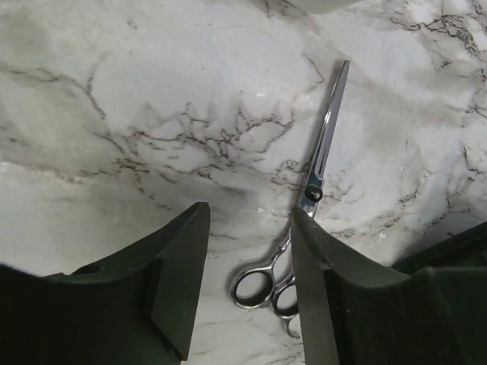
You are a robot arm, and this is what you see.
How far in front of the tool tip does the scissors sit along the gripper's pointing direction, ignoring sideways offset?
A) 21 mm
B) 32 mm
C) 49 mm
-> A
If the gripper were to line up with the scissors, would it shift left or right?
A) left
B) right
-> B
